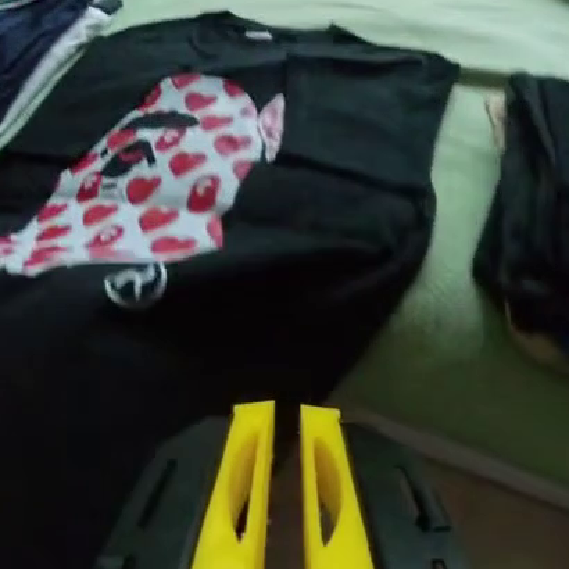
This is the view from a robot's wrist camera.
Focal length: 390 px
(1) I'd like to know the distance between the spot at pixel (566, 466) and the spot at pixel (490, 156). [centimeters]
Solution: Approximately 31.9 cm.
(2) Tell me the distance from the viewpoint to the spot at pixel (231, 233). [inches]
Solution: Approximately 13.3 in.
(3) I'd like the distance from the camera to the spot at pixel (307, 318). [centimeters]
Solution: Approximately 30.8 cm.
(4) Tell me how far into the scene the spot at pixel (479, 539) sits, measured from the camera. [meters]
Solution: Approximately 0.564 m.
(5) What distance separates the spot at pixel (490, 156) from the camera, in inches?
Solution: Approximately 15.1 in.
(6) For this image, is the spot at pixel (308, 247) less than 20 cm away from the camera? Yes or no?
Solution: No.
